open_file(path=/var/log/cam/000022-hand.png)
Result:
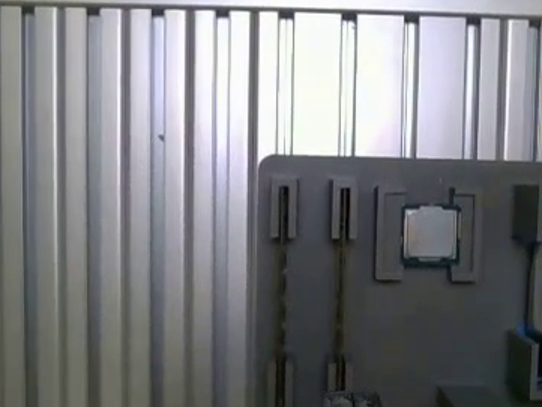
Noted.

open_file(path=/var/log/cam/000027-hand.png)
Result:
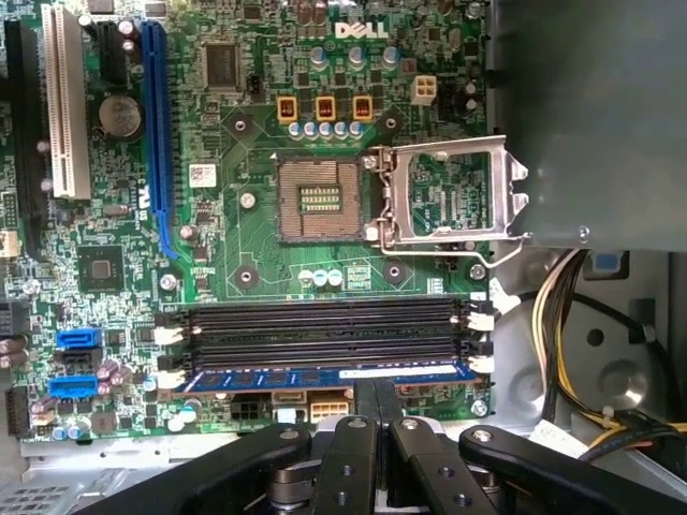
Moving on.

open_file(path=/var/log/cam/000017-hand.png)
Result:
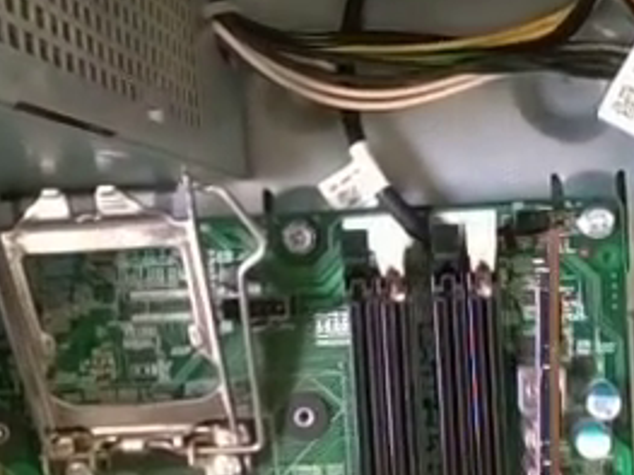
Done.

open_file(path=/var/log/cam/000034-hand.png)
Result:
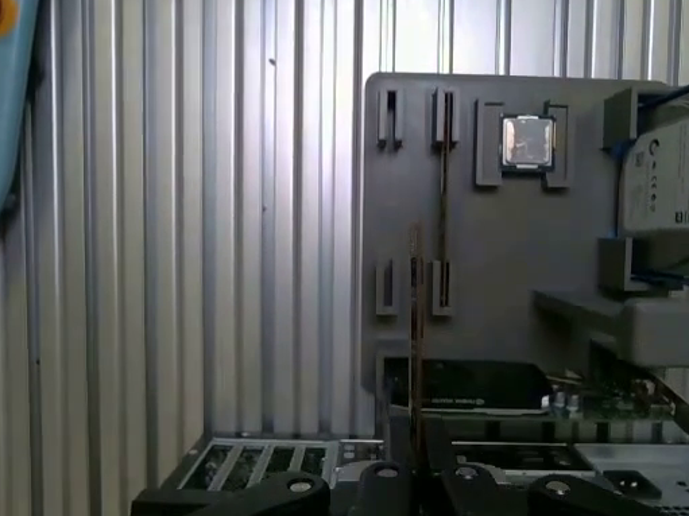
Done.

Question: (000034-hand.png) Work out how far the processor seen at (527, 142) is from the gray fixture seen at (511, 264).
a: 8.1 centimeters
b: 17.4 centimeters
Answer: a: 8.1 centimeters

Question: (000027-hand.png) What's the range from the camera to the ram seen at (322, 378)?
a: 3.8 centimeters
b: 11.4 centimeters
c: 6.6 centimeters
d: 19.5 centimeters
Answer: d: 19.5 centimeters

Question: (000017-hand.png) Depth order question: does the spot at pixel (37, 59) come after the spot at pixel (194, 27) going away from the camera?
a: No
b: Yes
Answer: a: No

